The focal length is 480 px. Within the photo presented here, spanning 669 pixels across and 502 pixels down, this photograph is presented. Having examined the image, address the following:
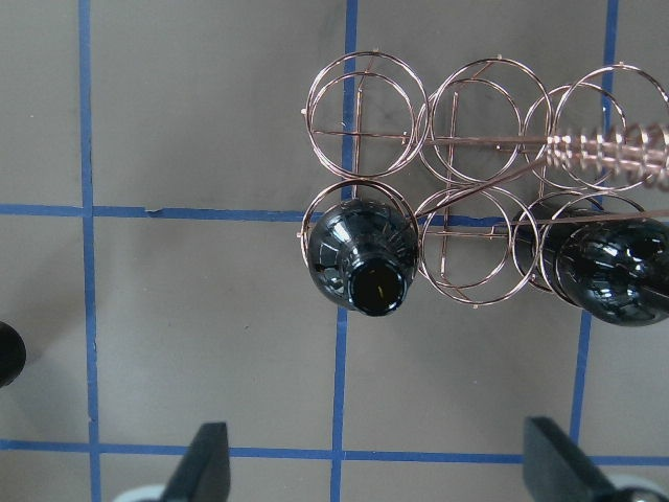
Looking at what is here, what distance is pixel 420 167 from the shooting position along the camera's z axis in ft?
1.478

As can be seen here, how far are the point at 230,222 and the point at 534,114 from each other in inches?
11.79

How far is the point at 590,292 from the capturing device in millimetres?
300

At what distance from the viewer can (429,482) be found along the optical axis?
1.609 feet

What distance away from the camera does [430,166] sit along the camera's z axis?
0.451 meters

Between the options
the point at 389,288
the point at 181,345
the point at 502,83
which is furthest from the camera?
the point at 181,345

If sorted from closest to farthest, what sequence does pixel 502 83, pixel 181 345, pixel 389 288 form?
1. pixel 389 288
2. pixel 502 83
3. pixel 181 345

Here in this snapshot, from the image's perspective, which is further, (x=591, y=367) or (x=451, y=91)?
(x=591, y=367)

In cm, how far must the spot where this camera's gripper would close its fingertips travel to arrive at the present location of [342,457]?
36.1

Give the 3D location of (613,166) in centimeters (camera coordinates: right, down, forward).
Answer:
(8.0, -2.4, 14.1)

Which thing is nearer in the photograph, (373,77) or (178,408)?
(373,77)

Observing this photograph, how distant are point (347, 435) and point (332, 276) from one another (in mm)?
261

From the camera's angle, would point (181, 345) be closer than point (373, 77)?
No

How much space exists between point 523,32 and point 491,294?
0.242 m

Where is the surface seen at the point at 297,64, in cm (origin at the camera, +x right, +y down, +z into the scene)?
(-4.0, -16.7, 44.0)

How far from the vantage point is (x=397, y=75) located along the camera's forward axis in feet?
1.446

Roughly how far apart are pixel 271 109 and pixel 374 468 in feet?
1.202

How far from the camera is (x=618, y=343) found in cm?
47.2

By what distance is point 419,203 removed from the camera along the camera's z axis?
17.89 inches

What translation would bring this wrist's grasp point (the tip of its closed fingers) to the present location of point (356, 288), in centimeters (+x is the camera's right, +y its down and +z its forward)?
(-0.4, -4.3, 4.7)

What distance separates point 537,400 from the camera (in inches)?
18.87

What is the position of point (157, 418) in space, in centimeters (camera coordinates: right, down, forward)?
(-18.4, 17.1, 48.3)

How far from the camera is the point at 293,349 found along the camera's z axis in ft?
1.555

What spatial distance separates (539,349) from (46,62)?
0.538 meters

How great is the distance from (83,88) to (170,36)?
9.5 centimetres

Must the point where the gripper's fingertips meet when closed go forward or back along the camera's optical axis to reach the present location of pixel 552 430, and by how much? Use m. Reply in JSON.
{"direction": "back", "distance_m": 0.026}

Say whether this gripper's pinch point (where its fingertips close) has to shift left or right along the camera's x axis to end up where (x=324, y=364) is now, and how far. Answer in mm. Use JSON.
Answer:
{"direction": "left", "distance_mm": 27}
